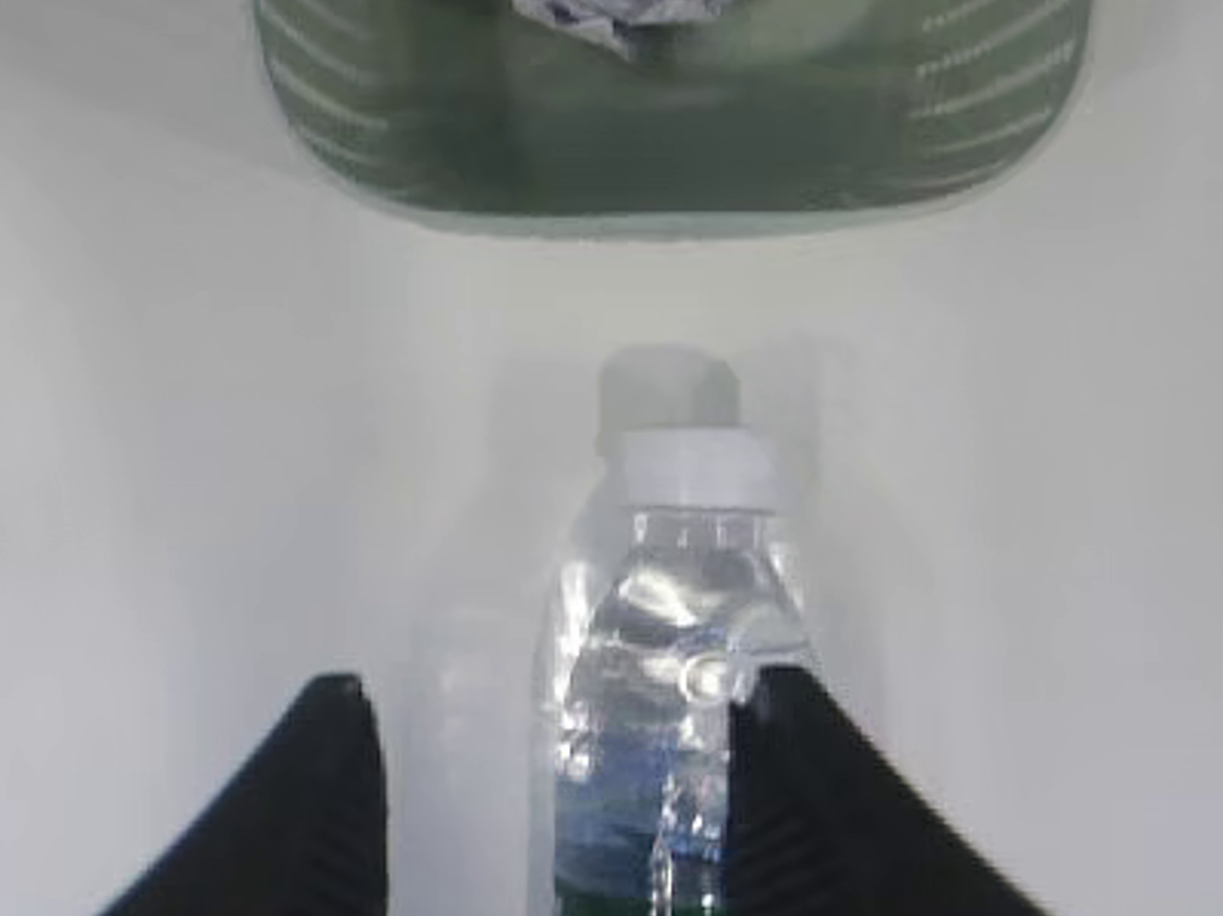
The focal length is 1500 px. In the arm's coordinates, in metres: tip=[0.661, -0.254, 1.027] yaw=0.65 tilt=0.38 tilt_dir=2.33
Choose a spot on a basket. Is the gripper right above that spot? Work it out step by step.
Basket: at (666, 148)
Where the gripper would land: (571, 457)
Error right in the image ~ 0.022 m
Error up in the image ~ 0.071 m
Image right, in the arm's axes = (cos(yaw), sin(yaw)) = (cos(0.65), sin(0.65)) = (0.796, 0.605)
Image up, in the arm's axes = (-sin(yaw), cos(yaw)) = (-0.605, 0.796)
Move = error right * image right + error up * image up = 0.022 * (0.796, 0.605) + 0.071 * (-0.605, 0.796) = (-0.025, 0.070) m
New position = tip + move = (0.661, -0.254) + (-0.025, 0.070) = (0.636, -0.184) m
Length of the move = sqrt((-0.025)**2 + 0.070**2) = 0.074 m
Lined up (within 0.02 m)? 0.074 >= 0.02, so no
